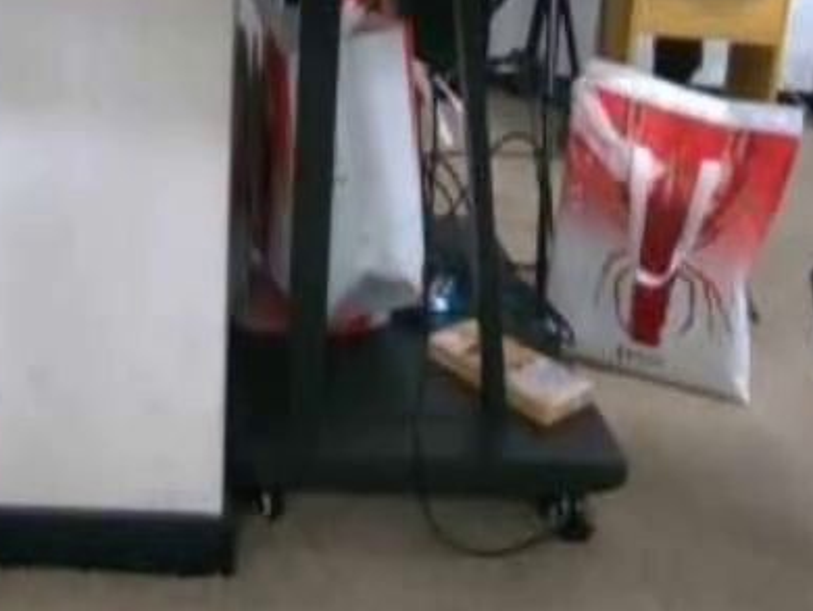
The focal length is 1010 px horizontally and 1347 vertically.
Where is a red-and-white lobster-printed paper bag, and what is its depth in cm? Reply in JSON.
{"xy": [674, 172], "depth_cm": 134.3}
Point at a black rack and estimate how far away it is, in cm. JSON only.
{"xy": [326, 416], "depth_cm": 108.8}
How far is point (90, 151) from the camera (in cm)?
87.6
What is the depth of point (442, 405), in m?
1.134
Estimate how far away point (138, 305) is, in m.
0.914
